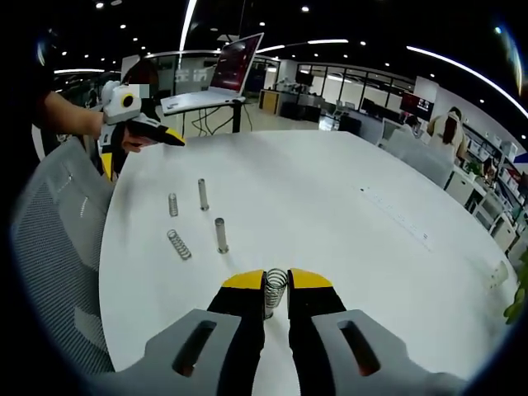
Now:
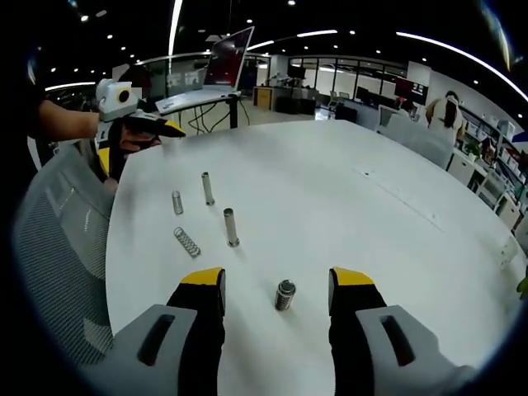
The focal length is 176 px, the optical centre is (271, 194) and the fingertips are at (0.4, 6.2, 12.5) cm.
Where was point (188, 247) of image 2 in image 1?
[179, 249]
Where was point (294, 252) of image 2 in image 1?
[281, 263]
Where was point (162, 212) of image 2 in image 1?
[157, 212]
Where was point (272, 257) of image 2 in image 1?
[259, 267]
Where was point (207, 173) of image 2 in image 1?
[203, 180]
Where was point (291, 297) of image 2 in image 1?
[274, 307]
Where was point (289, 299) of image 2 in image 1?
[271, 309]
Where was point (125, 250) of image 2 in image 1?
[121, 246]
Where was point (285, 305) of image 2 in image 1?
[269, 313]
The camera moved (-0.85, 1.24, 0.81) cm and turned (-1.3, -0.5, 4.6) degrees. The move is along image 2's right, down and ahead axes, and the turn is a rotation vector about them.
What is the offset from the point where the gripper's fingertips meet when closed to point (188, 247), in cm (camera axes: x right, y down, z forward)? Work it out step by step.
Same point in image 1: (179, 249)
Lens distortion: too large to triangulate
Depth ≈ 20.6 cm
Right of the camera ≈ -11.1 cm
Down from the camera ≈ 7.0 cm
Offset = (right, down, depth) - fingertips = (-11.1, 7.0, 20.6) - (0.4, 6.2, 12.5) = (-11.5, 0.8, 8.1) cm
Between the fingers? no
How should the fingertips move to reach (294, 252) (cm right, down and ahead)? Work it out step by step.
Same point in image 1: (281, 263)
Lens distortion: small
With the camera's turn undone = (281, 263) rotated by (1.3, 0.5, -4.6) degrees = (288, 257)
Parallax in x = 288 - 294 = -6 px, too small to triangulate
Depth ≈ 22.1 cm
Right of the camera ≈ 3.1 cm
Down from the camera ≈ 7.7 cm
Offset = (right, down, depth) - fingertips = (3.1, 7.7, 22.1) - (0.4, 6.2, 12.5) = (2.7, 1.5, 9.6) cm
Between the fingers? no
